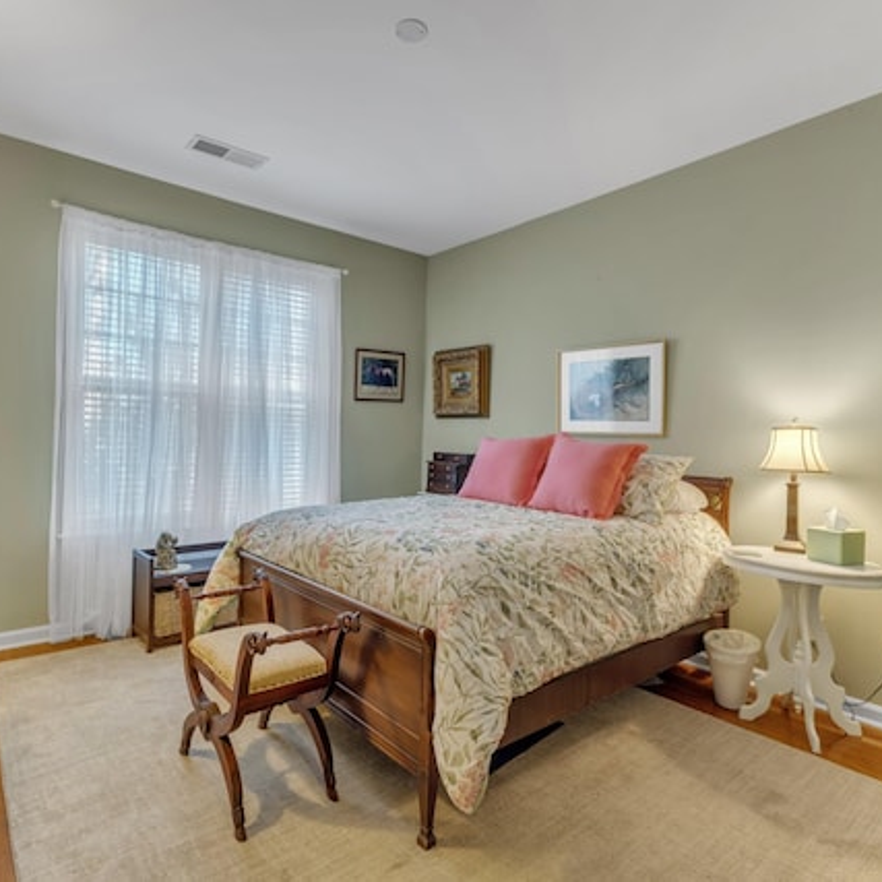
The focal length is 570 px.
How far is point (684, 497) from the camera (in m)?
2.968
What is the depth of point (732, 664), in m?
2.629
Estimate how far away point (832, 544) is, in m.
2.389
